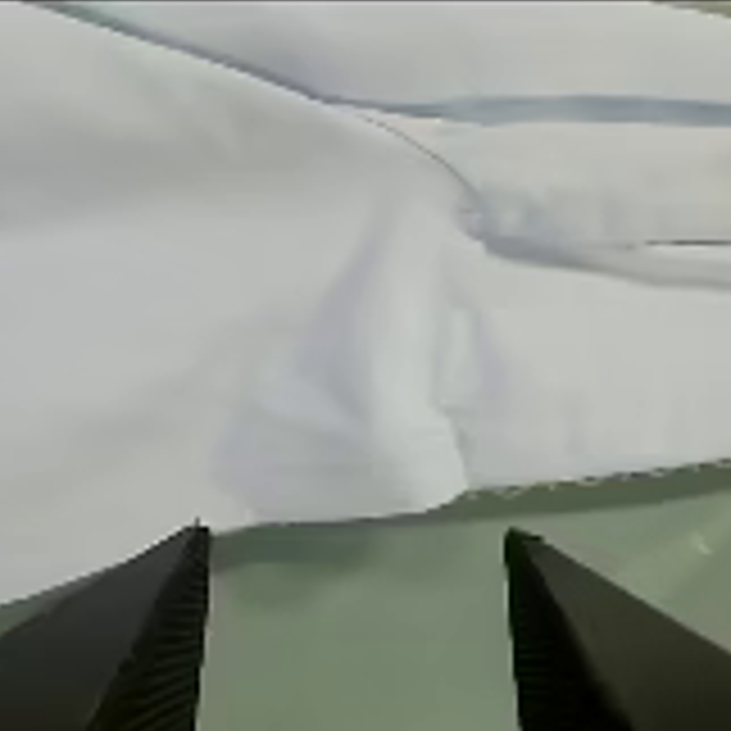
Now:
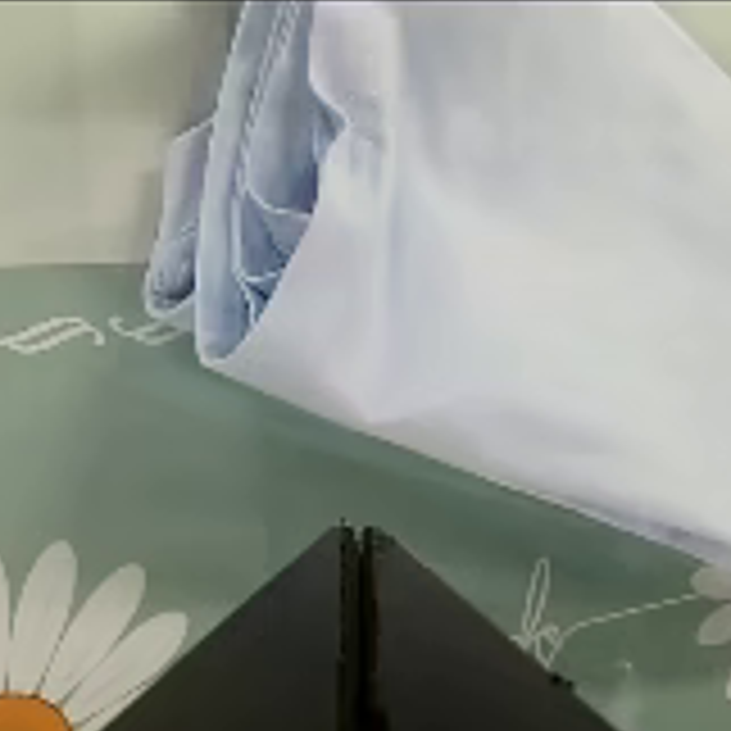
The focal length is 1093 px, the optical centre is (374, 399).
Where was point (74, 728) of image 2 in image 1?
out of view
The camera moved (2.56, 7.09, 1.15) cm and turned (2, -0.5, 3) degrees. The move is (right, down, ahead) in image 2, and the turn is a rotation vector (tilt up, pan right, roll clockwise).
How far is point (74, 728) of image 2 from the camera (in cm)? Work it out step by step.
In image 1: out of view, so can't triangulate
Estimated depth ≈ 29.8 cm
